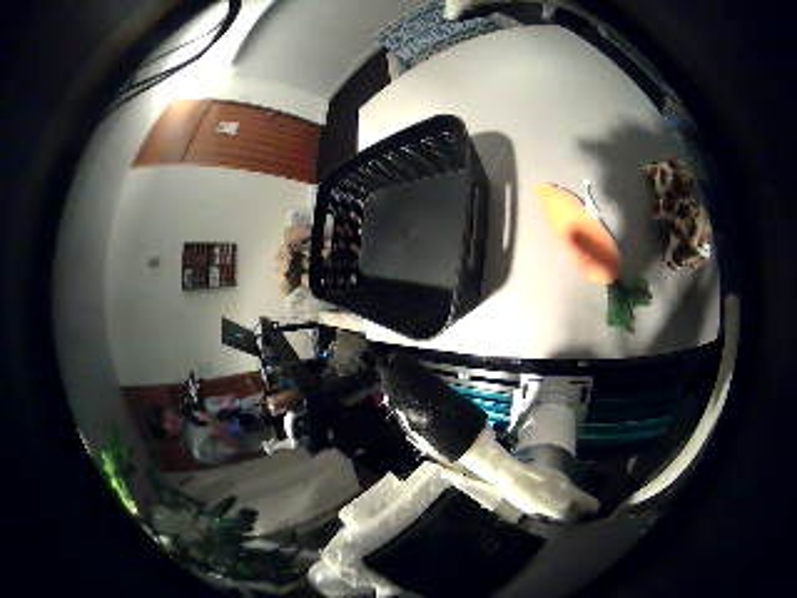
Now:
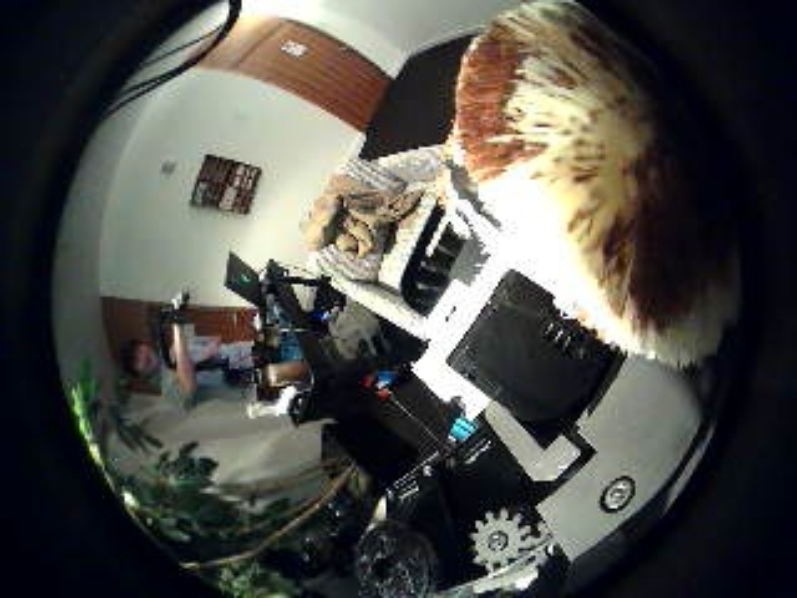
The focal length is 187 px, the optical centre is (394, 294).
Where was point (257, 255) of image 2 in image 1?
[251, 317]
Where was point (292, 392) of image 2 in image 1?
[291, 416]
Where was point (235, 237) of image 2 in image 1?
[229, 308]
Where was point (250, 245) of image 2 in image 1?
[244, 311]
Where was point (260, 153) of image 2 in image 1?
[230, 230]
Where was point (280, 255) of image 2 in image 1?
[271, 312]
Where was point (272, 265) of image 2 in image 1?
[263, 320]
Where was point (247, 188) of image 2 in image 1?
[228, 263]
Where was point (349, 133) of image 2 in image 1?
[302, 188]
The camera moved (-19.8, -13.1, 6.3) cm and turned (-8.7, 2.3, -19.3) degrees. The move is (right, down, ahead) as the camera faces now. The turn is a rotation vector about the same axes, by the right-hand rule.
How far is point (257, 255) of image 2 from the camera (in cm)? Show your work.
In image 1: (251, 317)
Lens distortion: too large to triangulate
Depth ~ 188.1 cm
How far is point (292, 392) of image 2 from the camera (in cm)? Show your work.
In image 1: (291, 416)
Lens distortion: too large to triangulate
Depth ~ 59.3 cm
